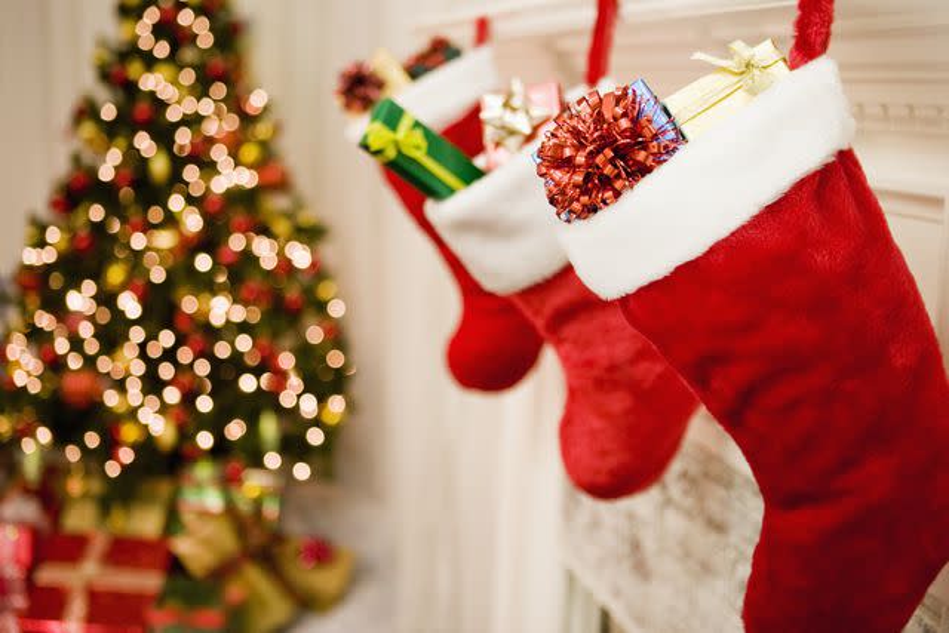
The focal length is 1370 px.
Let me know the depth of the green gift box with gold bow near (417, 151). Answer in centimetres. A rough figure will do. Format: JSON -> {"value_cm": 136}
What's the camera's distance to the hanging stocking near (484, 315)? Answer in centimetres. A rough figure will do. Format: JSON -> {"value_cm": 156}
